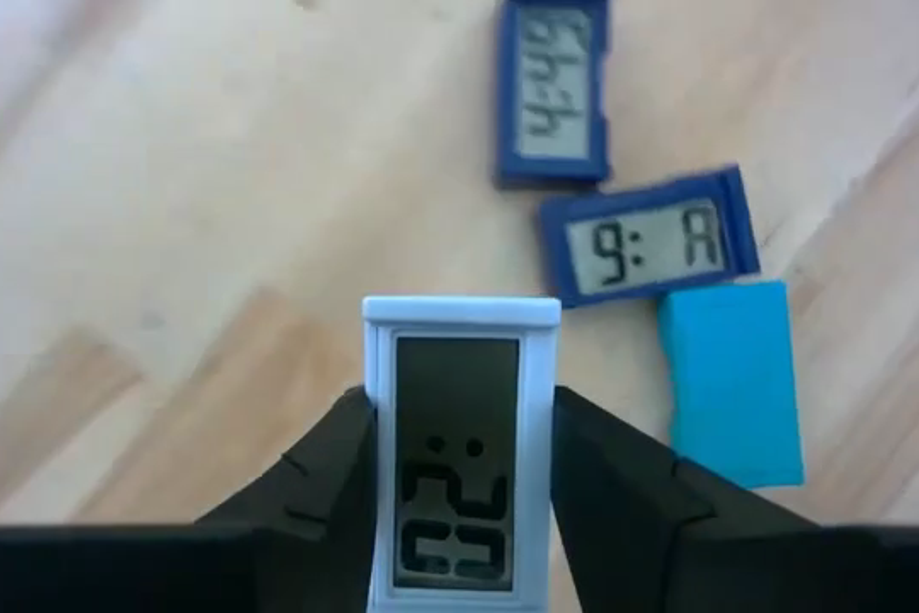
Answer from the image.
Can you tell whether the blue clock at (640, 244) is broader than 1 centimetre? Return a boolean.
true
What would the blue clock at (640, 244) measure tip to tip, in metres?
around 0.061 metres
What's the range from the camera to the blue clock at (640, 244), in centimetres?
around 16.9 centimetres
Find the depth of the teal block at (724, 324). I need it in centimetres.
around 16.4 centimetres
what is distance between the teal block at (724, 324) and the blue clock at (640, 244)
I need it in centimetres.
around 3.4 centimetres
